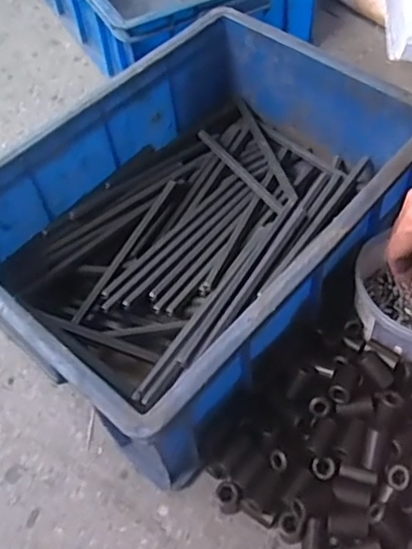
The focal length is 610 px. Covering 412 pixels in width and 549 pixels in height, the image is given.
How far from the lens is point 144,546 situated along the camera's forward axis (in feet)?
1.726

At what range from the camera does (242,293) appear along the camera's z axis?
0.575 m

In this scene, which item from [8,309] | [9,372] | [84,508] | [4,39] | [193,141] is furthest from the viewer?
[4,39]

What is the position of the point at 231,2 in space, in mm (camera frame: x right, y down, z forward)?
(30, -329, 700)

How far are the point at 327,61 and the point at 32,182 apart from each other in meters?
0.324

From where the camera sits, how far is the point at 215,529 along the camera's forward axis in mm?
524

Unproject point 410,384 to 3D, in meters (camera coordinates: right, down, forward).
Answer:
(0.175, 0.092, 0.531)

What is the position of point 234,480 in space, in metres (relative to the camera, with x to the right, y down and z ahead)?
(0.023, 0.158, 0.510)

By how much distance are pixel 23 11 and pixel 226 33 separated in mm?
442

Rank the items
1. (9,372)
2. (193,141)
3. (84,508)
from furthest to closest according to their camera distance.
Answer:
(193,141) → (9,372) → (84,508)

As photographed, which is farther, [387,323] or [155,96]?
[155,96]

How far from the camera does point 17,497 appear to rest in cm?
55.5

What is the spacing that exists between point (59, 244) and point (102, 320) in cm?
9.3

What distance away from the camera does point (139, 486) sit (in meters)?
0.548

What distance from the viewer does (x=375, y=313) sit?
1.707ft

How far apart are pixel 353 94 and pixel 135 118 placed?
236 millimetres

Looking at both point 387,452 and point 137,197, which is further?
point 137,197

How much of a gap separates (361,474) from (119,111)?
410mm

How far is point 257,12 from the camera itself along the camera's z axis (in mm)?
721

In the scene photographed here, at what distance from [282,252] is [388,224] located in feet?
0.350

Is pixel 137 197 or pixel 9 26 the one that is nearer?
pixel 137 197

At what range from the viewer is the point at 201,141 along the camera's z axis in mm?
708

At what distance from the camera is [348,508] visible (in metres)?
0.490
